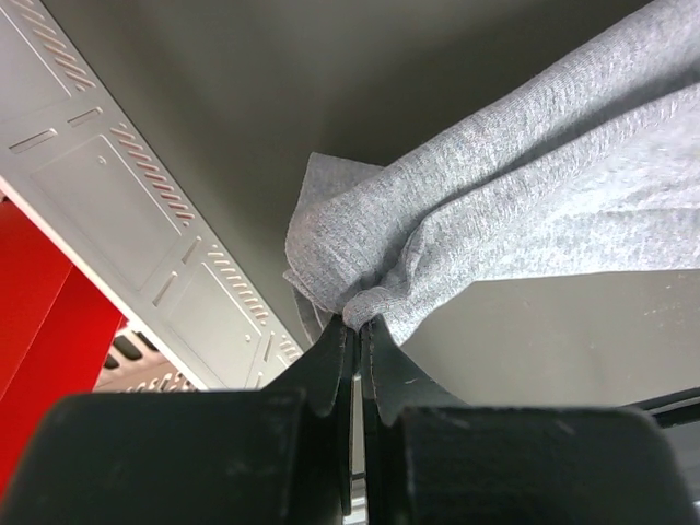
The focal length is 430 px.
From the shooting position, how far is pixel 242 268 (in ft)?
0.90

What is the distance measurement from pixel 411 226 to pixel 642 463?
11.7 cm

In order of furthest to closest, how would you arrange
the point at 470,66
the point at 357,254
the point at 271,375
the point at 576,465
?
the point at 271,375 > the point at 470,66 > the point at 357,254 > the point at 576,465

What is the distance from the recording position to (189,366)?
20.2 cm

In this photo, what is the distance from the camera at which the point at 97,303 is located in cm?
19.0

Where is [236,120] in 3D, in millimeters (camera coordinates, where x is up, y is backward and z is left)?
(75, -224, 63)

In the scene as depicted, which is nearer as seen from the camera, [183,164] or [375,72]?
[375,72]

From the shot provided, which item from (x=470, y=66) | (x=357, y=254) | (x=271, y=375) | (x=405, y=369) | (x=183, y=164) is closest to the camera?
(x=405, y=369)

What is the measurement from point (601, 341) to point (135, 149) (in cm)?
31.8

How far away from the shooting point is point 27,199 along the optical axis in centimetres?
15.5

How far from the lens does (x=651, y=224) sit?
22.8cm

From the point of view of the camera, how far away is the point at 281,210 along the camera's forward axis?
0.25 m

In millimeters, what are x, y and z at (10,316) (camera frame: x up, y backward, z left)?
(-21, -164, 134)

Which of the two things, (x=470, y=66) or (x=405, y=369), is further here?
(x=470, y=66)

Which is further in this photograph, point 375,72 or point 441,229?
point 375,72

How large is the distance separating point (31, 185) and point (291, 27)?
0.424 ft

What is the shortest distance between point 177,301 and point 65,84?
11.0cm

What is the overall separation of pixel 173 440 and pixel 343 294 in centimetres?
10.8

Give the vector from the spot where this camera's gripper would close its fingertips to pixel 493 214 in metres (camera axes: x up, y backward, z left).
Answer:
(0.036, 0.002, -0.047)

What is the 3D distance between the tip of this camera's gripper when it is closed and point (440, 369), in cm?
18.9

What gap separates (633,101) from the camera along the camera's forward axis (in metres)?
0.17

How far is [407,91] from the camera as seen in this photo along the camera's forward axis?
0.698ft

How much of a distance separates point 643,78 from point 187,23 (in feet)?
0.65

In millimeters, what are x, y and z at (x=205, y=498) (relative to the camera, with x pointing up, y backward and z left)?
(-16, -29, 10)

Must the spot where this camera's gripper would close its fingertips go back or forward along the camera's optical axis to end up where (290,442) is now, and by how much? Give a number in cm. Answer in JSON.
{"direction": "back", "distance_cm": 11.4}

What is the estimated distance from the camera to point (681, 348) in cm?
29.8

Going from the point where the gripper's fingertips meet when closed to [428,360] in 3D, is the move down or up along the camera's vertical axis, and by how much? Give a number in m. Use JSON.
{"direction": "down", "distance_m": 0.052}
